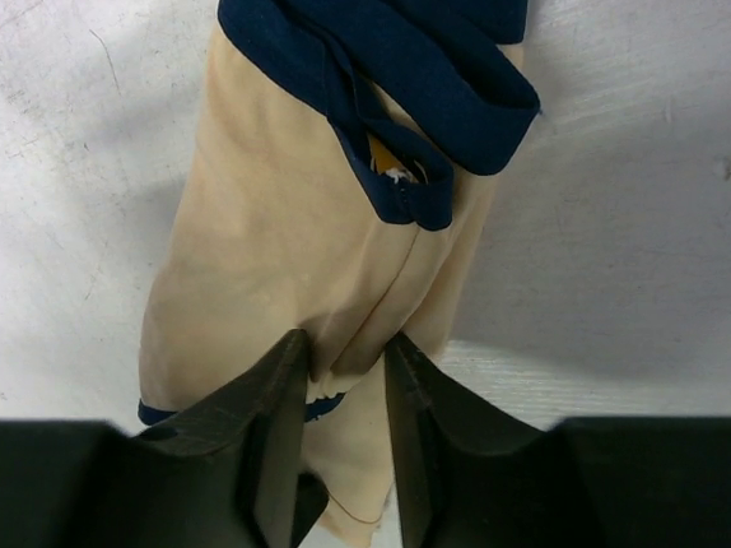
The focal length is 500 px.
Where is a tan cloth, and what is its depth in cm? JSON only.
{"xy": [280, 247], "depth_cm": 14.3}
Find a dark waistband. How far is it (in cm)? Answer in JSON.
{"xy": [419, 31], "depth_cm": 9.9}
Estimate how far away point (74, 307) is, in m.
0.244
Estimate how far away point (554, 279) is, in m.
0.128
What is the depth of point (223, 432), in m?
0.074
